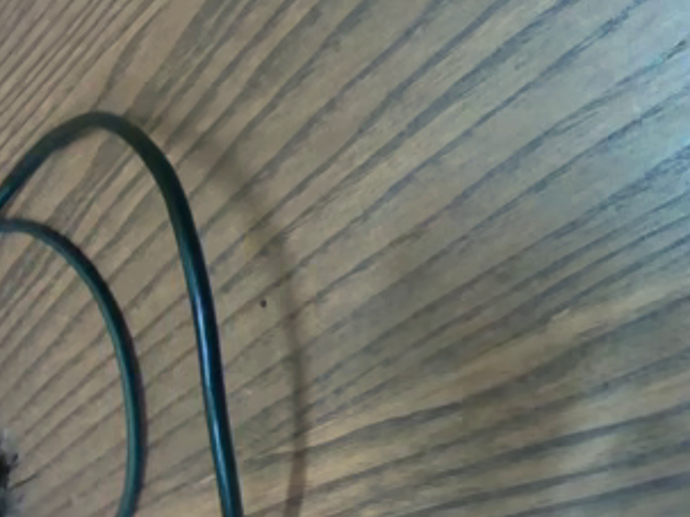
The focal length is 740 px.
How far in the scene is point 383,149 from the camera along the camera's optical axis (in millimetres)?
166

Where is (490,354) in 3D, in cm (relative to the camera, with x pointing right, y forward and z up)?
(3.1, 15.8, -2.0)

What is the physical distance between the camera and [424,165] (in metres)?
0.160

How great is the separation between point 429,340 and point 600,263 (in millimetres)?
43

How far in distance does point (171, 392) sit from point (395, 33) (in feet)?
0.401

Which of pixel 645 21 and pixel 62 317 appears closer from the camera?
pixel 645 21

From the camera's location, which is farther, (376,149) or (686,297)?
(376,149)

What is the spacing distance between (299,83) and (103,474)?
14.4 cm

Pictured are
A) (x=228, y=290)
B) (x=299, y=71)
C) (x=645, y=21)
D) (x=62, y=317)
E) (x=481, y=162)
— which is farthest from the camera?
(x=62, y=317)

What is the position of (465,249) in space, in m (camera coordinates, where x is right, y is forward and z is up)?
(0.026, 0.157, 0.002)

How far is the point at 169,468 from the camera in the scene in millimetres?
224

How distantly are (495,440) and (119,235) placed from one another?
0.413 feet

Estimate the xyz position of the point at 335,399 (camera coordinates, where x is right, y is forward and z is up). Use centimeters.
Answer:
(-0.2, 18.4, -3.4)

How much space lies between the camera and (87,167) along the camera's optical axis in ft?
0.746

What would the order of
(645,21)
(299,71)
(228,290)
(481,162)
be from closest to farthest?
(645,21) → (481,162) → (299,71) → (228,290)

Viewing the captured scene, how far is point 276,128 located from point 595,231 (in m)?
0.082

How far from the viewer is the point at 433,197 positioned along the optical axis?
160 mm

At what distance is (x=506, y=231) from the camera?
151 mm

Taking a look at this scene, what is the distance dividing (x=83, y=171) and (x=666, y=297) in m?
0.172

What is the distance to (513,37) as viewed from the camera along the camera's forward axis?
0.144 metres

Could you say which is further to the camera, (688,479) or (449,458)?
(449,458)

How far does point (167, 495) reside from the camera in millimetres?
226

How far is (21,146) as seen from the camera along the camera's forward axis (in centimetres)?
24.7
